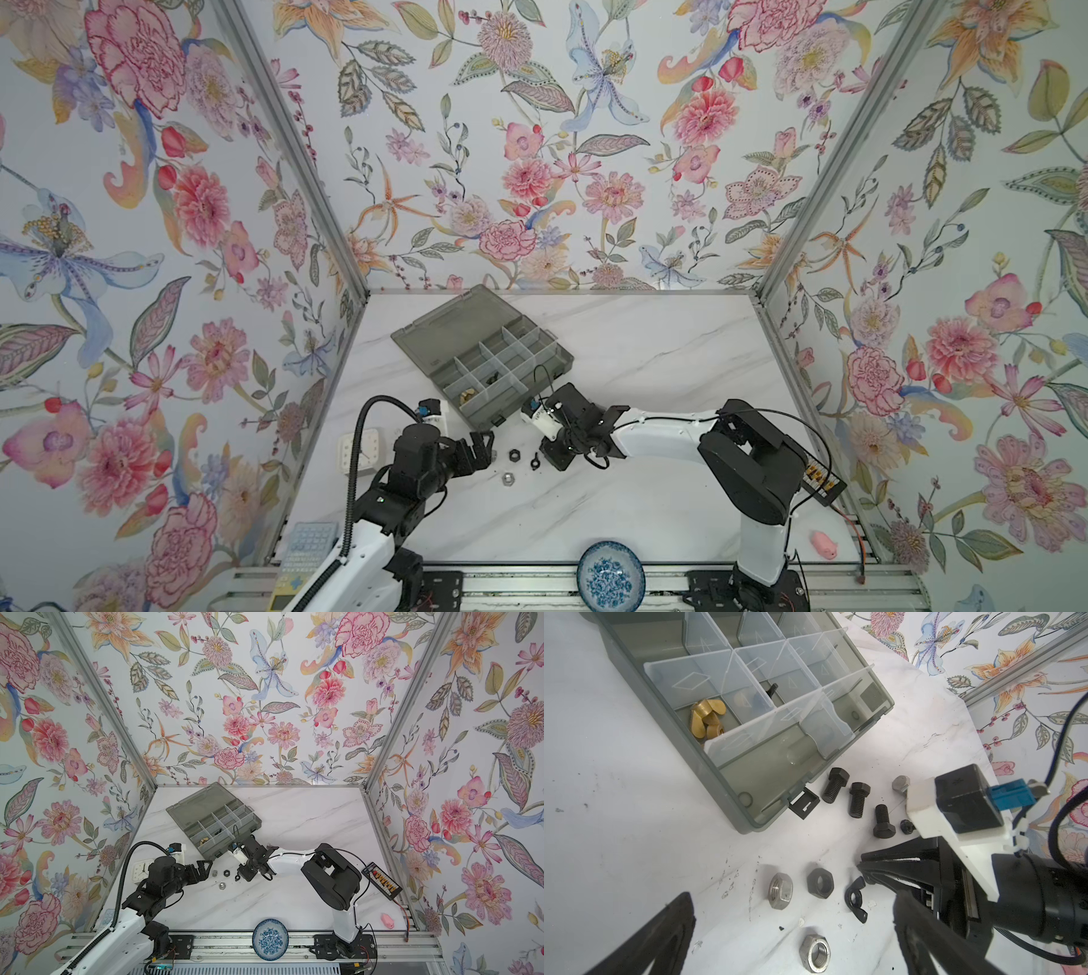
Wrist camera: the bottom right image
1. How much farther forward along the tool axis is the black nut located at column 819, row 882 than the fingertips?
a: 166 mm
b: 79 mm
b
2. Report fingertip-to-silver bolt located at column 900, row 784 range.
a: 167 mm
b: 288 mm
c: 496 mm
b
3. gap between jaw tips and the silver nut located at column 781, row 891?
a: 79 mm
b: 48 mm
a
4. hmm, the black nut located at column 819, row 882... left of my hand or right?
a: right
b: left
a
